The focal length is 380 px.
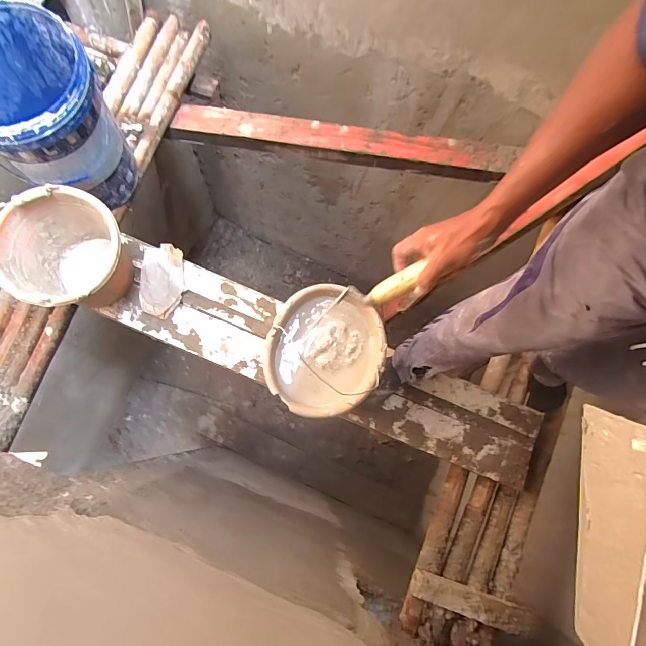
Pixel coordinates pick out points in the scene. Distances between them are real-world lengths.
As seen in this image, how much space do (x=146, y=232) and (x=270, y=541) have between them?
5.756 feet

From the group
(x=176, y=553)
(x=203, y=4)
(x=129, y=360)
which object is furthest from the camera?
(x=129, y=360)

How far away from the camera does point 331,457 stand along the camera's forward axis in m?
2.295

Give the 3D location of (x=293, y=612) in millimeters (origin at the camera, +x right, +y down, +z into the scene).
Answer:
(-54, 530, 653)

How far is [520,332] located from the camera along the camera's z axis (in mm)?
554

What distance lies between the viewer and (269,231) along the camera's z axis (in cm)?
244.4

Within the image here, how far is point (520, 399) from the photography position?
1022 millimetres

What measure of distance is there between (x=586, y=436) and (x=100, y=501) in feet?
2.827

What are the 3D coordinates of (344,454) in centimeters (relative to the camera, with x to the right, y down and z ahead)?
(12.8, 83.2, 233.4)

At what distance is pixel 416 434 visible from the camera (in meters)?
0.942

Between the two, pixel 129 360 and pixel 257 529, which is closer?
pixel 257 529

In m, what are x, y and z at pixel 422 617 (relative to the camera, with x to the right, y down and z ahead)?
(0.231, 0.693, 0.851)

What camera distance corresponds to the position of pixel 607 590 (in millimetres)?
409

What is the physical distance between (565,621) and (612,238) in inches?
43.35

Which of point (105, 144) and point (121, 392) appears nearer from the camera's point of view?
point (105, 144)

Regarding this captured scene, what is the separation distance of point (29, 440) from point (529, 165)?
6.814 ft

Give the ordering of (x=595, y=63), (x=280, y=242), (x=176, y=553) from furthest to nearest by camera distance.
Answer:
(x=280, y=242) → (x=176, y=553) → (x=595, y=63)

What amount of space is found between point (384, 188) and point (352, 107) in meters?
0.407

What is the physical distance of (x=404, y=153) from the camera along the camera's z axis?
3.814ft

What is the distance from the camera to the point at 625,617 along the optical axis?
380 mm

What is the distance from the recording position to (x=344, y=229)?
207.2 centimetres

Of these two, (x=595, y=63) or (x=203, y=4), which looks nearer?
(x=595, y=63)

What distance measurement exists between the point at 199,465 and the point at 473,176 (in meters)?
1.395
